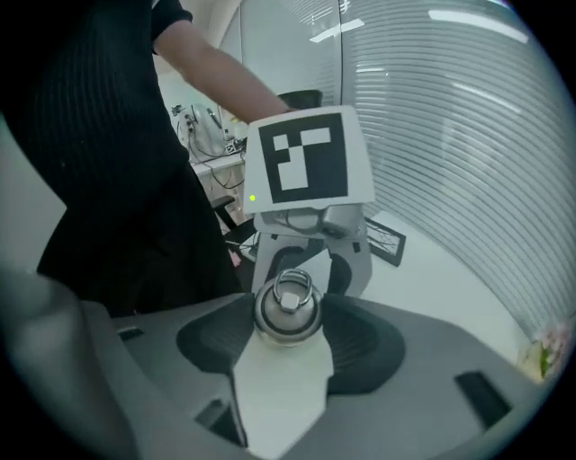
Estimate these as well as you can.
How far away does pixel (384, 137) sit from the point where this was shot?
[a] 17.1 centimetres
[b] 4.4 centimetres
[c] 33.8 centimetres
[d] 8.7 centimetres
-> [c]
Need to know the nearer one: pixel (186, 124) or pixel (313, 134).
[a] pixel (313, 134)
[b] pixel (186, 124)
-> [a]
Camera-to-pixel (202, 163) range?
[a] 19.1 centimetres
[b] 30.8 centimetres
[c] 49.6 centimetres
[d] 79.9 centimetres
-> [d]
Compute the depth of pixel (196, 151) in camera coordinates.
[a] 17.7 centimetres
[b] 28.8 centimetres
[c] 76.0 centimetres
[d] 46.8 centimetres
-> [c]
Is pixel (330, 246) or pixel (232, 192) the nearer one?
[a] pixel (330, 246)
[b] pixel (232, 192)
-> [a]
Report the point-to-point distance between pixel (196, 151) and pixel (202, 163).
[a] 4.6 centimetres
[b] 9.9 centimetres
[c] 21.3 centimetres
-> [b]
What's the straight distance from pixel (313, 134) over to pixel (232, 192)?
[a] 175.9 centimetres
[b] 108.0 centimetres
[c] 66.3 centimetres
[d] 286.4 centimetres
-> [b]
